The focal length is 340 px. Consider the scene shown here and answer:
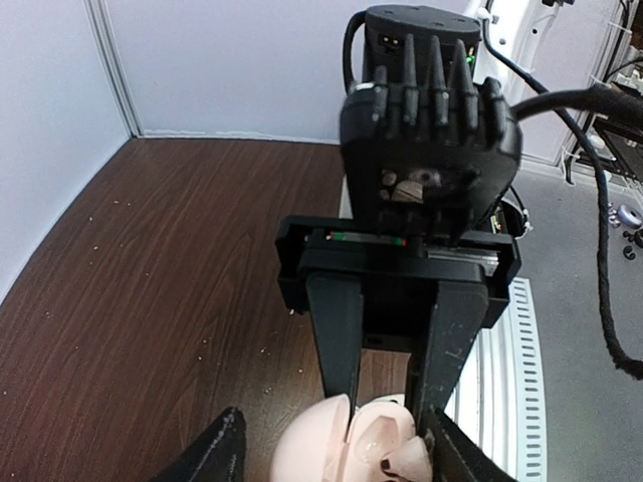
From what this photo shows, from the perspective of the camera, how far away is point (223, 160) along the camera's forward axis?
0.611m

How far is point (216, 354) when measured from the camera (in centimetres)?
36.4

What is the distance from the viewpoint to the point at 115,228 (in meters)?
0.500

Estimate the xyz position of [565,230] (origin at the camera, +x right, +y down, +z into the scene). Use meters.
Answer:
(0.399, -0.036, 0.480)

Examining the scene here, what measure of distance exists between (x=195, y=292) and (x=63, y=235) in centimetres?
33.7

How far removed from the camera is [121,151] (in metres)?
0.665

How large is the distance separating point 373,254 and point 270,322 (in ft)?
0.968

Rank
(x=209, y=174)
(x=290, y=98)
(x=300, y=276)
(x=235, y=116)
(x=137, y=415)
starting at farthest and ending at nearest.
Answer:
(x=235, y=116) > (x=290, y=98) > (x=209, y=174) > (x=137, y=415) > (x=300, y=276)

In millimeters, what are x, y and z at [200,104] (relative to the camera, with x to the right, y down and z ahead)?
(-290, -327, 672)

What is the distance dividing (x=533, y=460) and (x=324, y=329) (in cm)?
33.7

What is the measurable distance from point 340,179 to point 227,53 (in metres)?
0.349

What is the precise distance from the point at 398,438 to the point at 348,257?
0.065 metres

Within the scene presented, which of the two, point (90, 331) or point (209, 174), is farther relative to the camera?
point (209, 174)

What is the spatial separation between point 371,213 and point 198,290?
1.269 ft

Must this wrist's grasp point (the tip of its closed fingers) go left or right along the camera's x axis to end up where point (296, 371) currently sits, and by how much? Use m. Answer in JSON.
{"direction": "left", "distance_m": 0.037}

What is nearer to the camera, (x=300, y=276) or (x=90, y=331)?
(x=300, y=276)

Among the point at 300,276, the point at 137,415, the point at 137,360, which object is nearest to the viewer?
the point at 300,276

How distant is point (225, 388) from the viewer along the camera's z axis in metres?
0.340

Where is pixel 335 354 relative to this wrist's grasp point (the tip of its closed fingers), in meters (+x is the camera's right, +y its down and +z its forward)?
(0.001, -0.019, 0.015)

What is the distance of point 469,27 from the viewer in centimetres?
12.7

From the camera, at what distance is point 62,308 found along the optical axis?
1.300ft

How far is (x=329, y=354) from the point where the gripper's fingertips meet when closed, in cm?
2.4

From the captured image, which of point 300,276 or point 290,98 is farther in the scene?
point 290,98

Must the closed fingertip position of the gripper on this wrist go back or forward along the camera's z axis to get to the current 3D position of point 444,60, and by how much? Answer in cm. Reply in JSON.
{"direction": "forward", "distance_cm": 3.7}

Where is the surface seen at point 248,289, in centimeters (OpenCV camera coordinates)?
(-10.4, 4.9, 42.2)

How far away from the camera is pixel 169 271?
1.447ft

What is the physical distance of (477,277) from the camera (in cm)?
11.5
